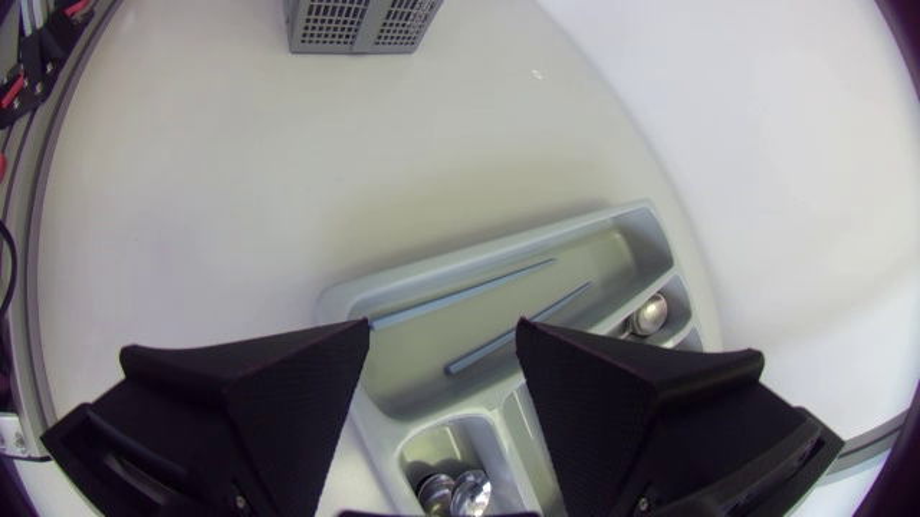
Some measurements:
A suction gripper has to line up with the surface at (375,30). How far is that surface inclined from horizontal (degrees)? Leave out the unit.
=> 89
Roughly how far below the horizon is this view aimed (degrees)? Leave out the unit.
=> 55
